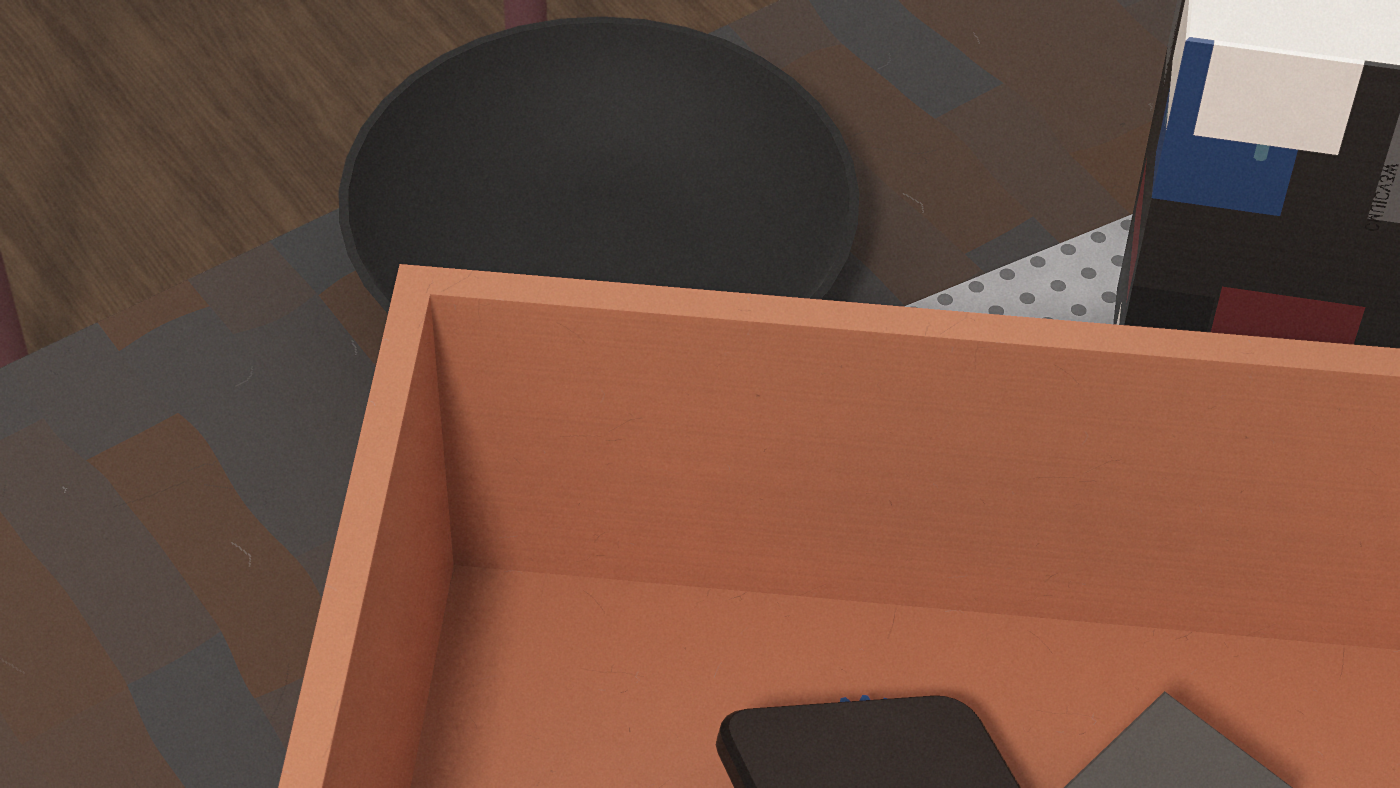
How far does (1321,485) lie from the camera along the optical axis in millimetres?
701

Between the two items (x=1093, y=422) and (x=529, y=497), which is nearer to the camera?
(x=1093, y=422)

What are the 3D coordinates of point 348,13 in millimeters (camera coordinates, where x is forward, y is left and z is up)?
(2072, 276, 299)

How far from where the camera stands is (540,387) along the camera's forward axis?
2.300 ft

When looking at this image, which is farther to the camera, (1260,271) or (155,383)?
(155,383)

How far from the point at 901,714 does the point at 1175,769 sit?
7.4 centimetres

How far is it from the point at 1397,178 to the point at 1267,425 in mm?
81

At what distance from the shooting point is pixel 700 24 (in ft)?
6.799

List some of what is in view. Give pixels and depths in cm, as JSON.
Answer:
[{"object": "bowl", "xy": [602, 165], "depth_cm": 87.0}]

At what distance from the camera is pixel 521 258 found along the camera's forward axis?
843 mm

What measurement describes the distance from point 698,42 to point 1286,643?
27.3 cm

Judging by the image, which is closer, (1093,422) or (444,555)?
(1093,422)

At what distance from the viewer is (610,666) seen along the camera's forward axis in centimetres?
74.4

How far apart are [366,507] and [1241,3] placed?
265 mm

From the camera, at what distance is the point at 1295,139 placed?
705mm

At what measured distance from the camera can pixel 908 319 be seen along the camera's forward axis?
0.674 m

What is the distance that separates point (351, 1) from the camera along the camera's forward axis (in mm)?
2081

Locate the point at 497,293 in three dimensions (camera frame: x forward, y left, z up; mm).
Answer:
(677, 52, 26)
